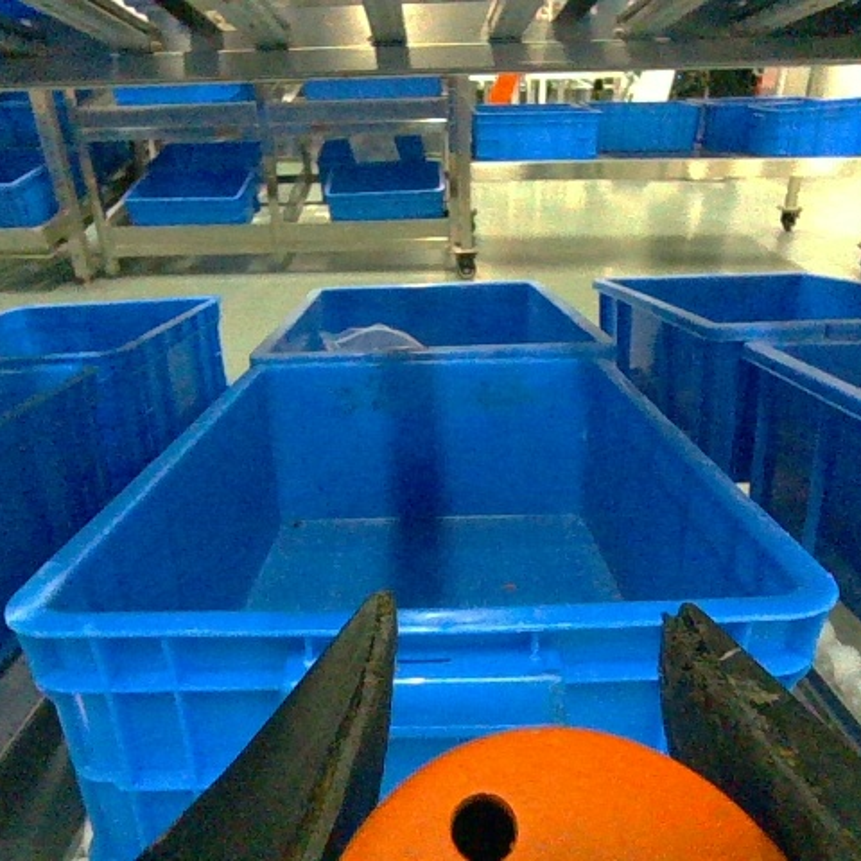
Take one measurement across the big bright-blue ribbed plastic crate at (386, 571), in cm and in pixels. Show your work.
Physical size ~ 33.4 cm
Endpoints: (23, 648), (742, 496)
Size in pixels = sqrt((742 - 23)**2 + (648 - 496)**2) = 735 px
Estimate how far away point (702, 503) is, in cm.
40.0
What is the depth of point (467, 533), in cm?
68.4
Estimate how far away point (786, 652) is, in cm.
28.3
